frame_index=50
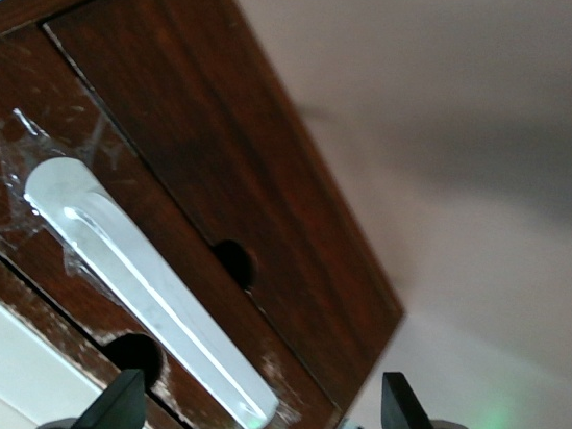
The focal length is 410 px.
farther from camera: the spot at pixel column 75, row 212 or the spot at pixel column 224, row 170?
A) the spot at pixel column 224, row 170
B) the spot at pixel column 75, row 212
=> A
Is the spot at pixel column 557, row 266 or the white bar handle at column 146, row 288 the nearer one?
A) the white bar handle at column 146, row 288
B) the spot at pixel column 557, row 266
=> A
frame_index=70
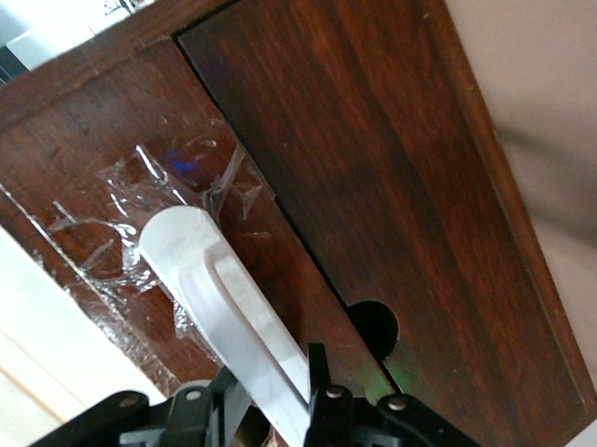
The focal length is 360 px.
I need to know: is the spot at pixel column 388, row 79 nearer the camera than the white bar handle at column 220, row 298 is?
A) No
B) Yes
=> A
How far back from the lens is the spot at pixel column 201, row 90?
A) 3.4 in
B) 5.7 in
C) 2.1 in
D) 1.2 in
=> B
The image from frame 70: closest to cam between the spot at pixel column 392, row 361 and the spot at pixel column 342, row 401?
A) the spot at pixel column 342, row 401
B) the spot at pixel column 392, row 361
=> A
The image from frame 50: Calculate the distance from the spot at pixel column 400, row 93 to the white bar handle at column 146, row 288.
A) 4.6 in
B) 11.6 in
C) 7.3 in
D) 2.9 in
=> C
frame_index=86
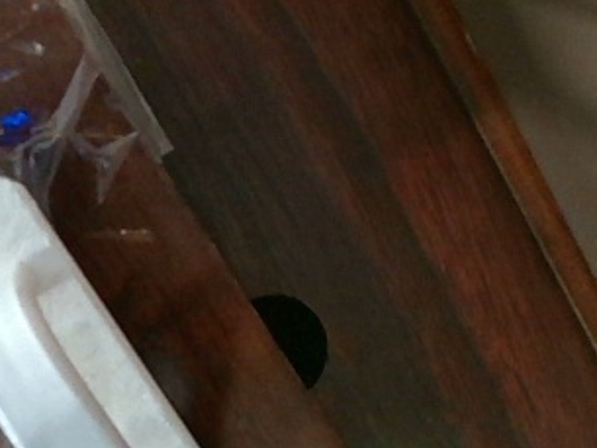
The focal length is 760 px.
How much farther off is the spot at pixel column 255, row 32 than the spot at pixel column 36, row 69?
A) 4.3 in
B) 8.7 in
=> A
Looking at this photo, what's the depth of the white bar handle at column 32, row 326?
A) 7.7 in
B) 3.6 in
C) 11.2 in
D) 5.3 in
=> D
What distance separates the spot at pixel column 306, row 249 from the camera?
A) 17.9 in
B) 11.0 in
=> B
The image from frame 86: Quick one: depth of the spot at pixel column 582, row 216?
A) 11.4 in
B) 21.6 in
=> A
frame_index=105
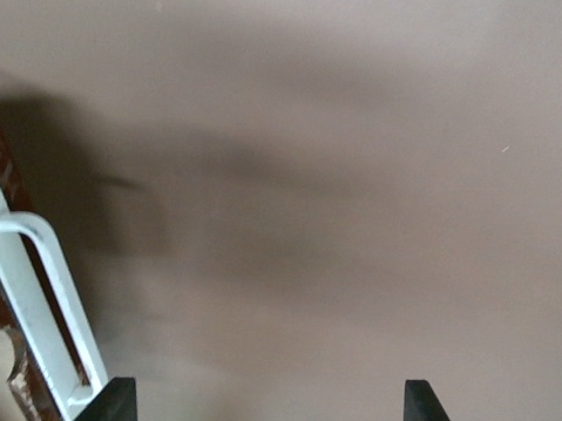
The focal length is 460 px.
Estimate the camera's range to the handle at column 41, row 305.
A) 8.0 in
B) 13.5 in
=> B
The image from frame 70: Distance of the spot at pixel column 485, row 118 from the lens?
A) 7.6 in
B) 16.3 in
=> A
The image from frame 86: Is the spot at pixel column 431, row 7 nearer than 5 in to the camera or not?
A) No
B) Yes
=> A
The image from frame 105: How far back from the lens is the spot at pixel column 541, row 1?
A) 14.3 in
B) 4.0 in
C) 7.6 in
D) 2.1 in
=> A
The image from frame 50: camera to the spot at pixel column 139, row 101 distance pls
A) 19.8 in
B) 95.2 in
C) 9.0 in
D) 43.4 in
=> C
